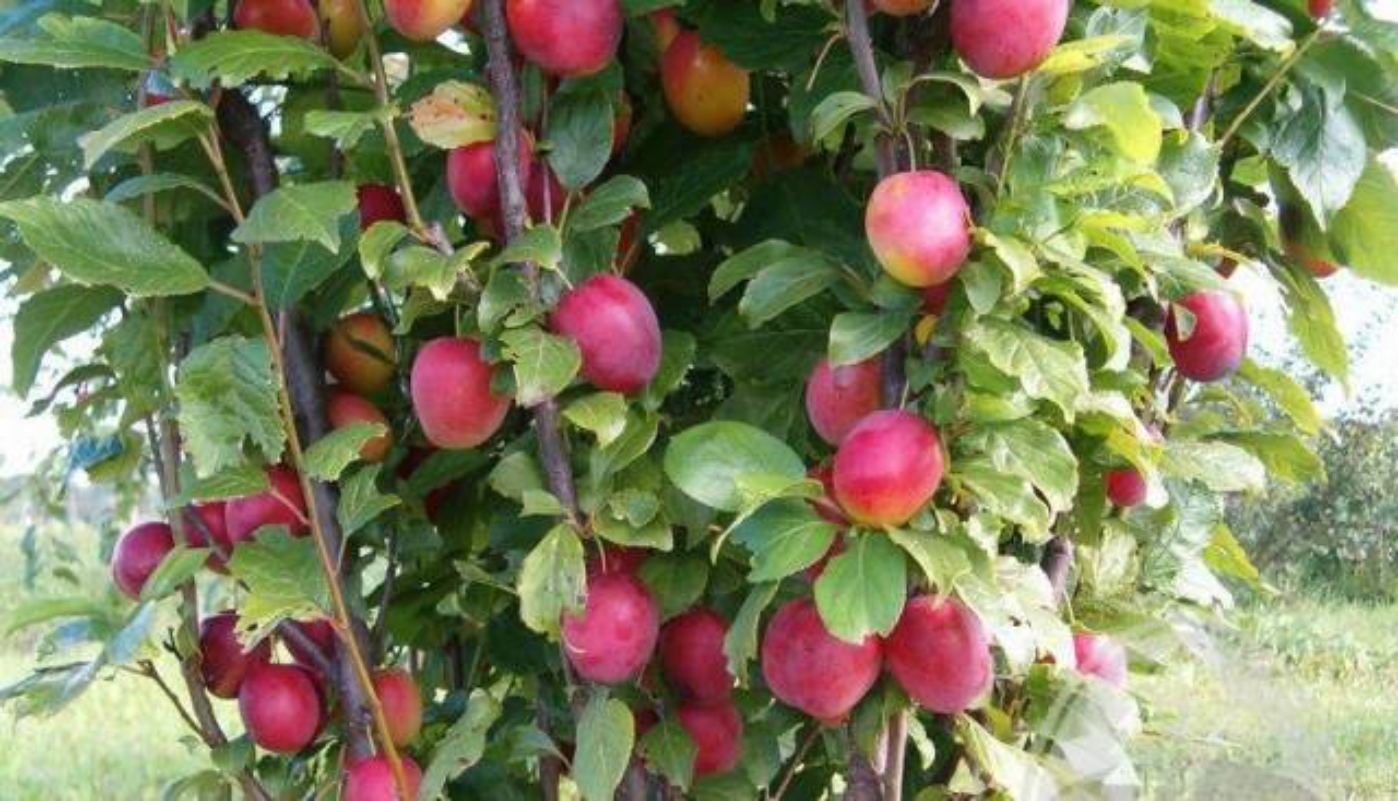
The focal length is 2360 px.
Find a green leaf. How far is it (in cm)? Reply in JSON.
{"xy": [247, 57], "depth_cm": 85.4}
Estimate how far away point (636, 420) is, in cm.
89.2
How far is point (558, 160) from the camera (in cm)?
88.4
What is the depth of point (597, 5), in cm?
86.2
